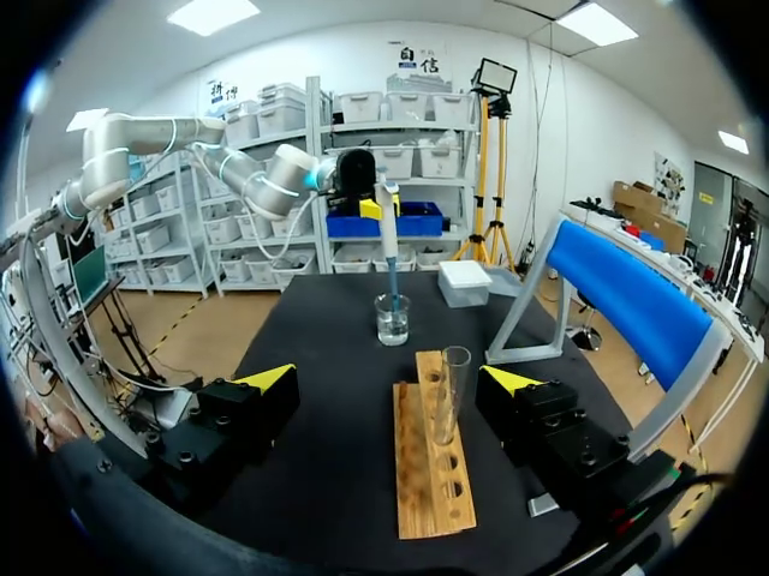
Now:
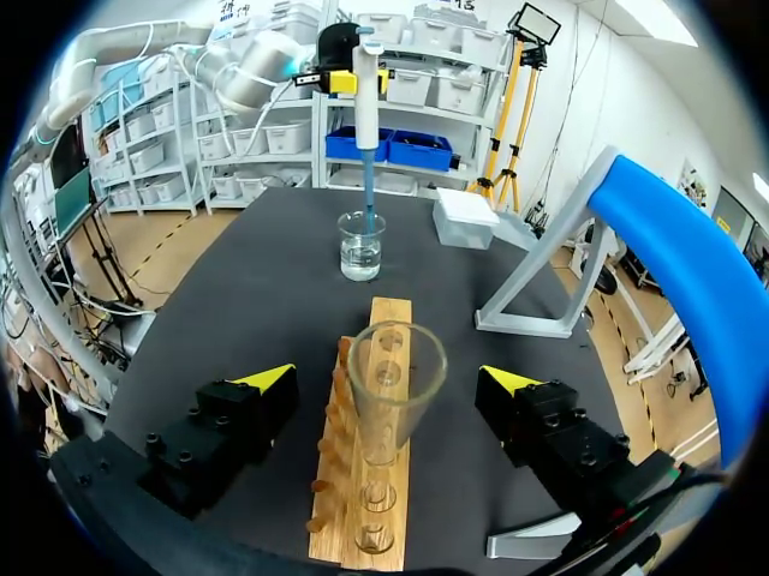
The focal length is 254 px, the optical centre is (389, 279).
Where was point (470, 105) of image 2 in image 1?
[451, 169]
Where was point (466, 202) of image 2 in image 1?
[464, 269]
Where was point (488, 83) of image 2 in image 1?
[463, 143]
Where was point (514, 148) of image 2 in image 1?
[497, 199]
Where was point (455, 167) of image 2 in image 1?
[447, 229]
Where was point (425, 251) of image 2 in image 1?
[439, 315]
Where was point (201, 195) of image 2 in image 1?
[210, 277]
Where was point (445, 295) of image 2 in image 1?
[460, 345]
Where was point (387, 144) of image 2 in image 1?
hidden
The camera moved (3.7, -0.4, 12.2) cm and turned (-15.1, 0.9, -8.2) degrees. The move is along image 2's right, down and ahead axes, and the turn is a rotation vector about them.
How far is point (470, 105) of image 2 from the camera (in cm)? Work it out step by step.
In image 1: (451, 169)
Lens distortion: too large to triangulate
Estimated depth ≈ 125.1 cm
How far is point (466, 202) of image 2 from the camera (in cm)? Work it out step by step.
In image 1: (464, 269)
Lens distortion: small
Without the rotation = (464, 269) rotated by (15.1, -0.9, 8.2) degrees = (468, 211)
Shift in y = 211 - 202 = 9 px, too small to triangulate
Estimated depth ≈ 47.1 cm
